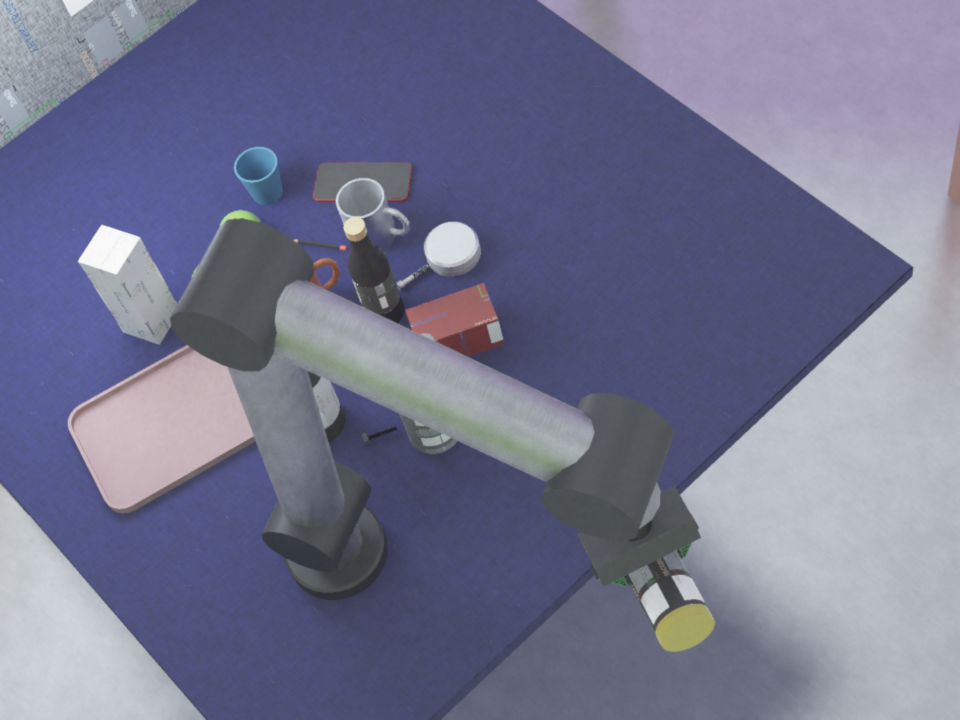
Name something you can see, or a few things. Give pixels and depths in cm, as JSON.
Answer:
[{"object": "cup", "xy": [260, 174], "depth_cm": 267.9}]

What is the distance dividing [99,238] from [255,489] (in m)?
0.437

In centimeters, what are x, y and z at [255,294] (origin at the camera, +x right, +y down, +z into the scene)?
(-22.6, -6.6, 165.9)

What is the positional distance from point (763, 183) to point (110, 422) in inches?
42.05

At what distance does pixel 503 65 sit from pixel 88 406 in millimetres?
882

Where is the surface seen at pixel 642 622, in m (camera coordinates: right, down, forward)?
(0.314, 0.507, 3.177)

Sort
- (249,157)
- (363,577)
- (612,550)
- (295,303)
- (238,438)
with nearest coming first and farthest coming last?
1. (295,303)
2. (612,550)
3. (363,577)
4. (238,438)
5. (249,157)

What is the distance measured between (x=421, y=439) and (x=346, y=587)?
23.9 cm

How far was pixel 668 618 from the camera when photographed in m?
1.860

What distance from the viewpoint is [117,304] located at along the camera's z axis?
2.494 metres

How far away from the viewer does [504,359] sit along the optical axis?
2460 millimetres

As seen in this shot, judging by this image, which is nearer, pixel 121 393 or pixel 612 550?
pixel 612 550

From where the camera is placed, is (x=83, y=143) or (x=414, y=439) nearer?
(x=414, y=439)

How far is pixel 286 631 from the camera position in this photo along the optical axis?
90.08 inches

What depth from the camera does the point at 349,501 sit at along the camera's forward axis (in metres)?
2.193

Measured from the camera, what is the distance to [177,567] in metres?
2.363

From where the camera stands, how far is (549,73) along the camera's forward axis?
272.6cm

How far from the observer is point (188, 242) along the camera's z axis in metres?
2.657
